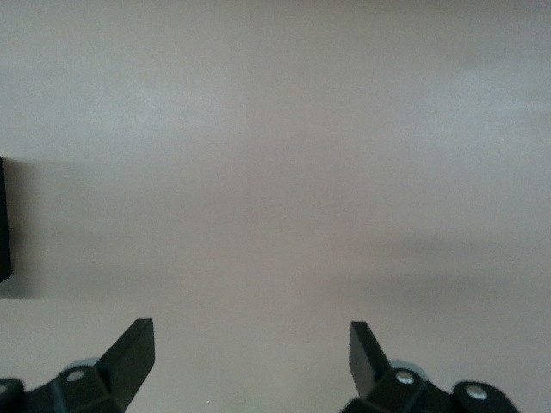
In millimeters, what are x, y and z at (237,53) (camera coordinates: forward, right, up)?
(536, -65, 249)

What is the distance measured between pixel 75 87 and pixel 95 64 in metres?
0.053

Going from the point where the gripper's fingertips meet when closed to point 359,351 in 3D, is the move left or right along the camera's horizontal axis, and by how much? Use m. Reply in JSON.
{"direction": "right", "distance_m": 0.044}

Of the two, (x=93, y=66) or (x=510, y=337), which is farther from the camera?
(x=510, y=337)

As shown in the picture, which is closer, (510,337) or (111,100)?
(111,100)

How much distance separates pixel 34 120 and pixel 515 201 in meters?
0.829

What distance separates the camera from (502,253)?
573 mm

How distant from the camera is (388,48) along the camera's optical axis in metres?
0.529

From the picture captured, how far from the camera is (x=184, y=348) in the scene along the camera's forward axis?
0.615m

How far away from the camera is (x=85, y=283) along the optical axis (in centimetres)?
60.2

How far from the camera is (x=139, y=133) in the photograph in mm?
560

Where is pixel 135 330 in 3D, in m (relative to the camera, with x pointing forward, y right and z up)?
(0.134, -0.058, -0.050)

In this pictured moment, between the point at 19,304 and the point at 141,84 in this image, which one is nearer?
the point at 141,84

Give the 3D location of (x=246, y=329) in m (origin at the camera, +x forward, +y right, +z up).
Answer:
(0.607, -0.057, -0.223)

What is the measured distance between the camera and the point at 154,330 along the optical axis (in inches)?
24.09

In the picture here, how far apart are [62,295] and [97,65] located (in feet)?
1.355

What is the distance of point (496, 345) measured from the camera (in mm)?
598

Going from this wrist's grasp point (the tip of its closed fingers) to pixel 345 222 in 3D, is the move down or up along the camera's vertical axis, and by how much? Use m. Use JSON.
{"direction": "up", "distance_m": 0.035}

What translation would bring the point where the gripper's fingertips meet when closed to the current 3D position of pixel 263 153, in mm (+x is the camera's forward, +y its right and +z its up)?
(395, -14, 151)

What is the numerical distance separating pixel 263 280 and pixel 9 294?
471 millimetres

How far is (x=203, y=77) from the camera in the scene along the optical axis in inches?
21.38

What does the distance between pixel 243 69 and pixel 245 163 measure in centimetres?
15.3

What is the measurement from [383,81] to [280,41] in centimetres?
17.8

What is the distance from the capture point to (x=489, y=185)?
55.6cm

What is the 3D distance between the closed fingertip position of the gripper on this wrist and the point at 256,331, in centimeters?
47.4
